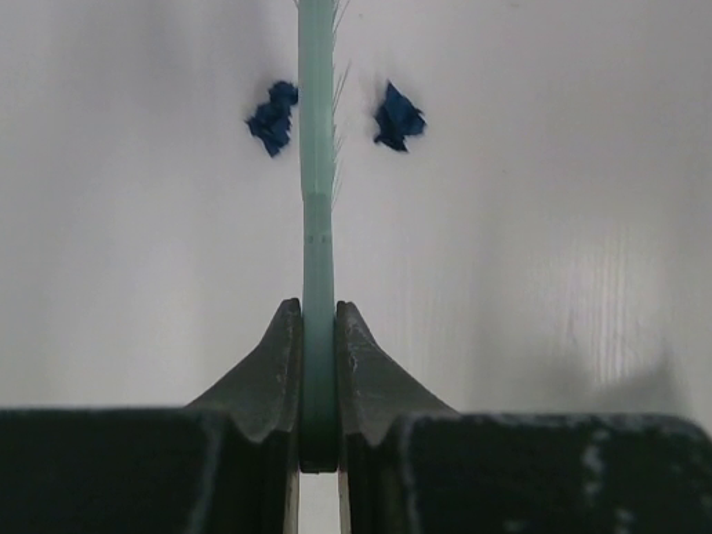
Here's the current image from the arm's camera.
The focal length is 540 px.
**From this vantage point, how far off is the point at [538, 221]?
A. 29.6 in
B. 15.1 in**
B.

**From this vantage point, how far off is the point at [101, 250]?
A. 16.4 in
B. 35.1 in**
A.

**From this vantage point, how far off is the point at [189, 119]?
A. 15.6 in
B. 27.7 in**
A.

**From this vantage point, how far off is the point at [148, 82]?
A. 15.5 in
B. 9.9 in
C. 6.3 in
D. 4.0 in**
A.

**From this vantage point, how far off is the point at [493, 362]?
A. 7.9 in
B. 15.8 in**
B.

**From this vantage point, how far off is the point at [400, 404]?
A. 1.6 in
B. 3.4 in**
B.

